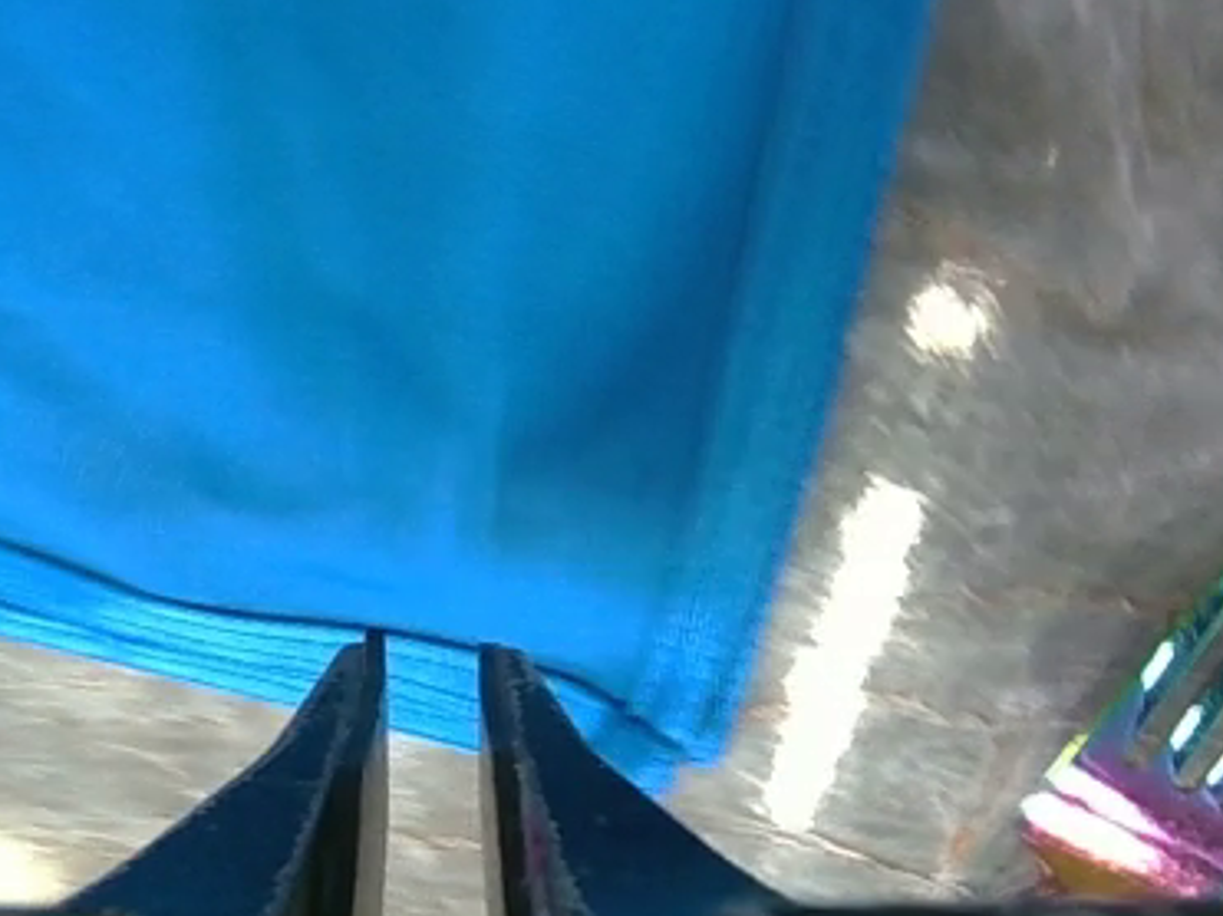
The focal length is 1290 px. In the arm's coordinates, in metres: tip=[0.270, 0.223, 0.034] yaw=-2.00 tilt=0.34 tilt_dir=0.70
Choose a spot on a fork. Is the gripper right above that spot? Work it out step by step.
Fork: pixel (1198, 772)
Where the gripper would land: (492, 532)
Error right in the picture ≈ 0.088 m
Error up in the picture ≈ -0.009 m
Picture right, in the arm's axes = (cos(yaw), sin(yaw)) = (cos(-2.00), sin(-2.00)) = (-0.416, -0.909)
Picture up, in the arm's axes = (-sin(yaw), cos(yaw)) = (0.909, -0.416)
Move = error right · picture right + error up · picture up = 0.088 · (-0.416, -0.909) + (-0.009) · (0.909, -0.416) = (-0.045, -0.076) m
New position = tip + move = (0.270, 0.223) + (-0.045, -0.076) = (0.225, 0.147) m
Distance to move = √((-0.045)² + (-0.076)²) = 0.088 m
Lined up (within 0.02 m)? 0.088 ≥ 0.02, so no
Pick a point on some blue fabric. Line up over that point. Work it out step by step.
Blue fabric: pixel (202, 192)
Where the gripper would land: (492, 532)
Error right in the picture ≈ -0.034 m
Error up in the picture ≈ 0.045 m
Picture right, in the arm's axes = (cos(yaw), sin(yaw)) = (cos(-2.00), sin(-2.00)) = (-0.416, -0.909)
Picture up, in the arm's axes = (-sin(yaw), cos(yaw)) = (0.909, -0.416)
Move = error right · picture right + error up · picture up = -0.034 · (-0.416, -0.909) + 0.045 · (0.909, -0.416) = (0.055, 0.012) m
New position = tip + move = (0.270, 0.223) + (0.055, 0.012) = (0.325, 0.235) m
Distance to move = √(0.055² + 0.012²) = 0.056 m
Lined up before the move (within 0.02 m)? 0.056 ≥ 0.02, so no
